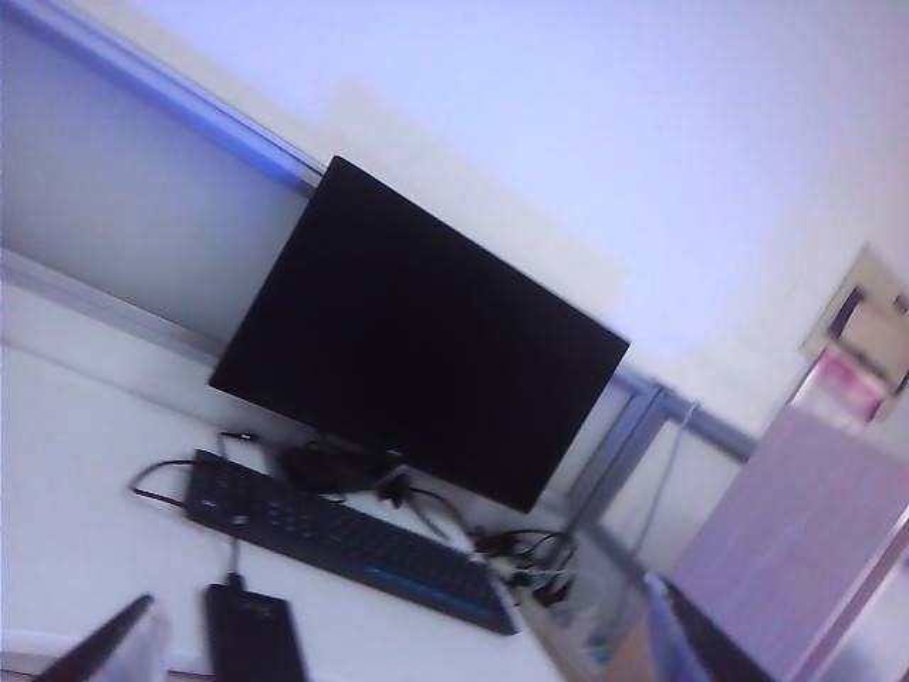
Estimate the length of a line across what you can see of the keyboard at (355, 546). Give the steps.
Physical span ~ 42.0 cm
Edges: (189, 482), (502, 604)
Span in pixels = sqrt((502 - 189)**2 + (604 - 482)**2) = 336 px
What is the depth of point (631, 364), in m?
1.232
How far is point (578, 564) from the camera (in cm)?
114.5
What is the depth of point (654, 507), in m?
1.131
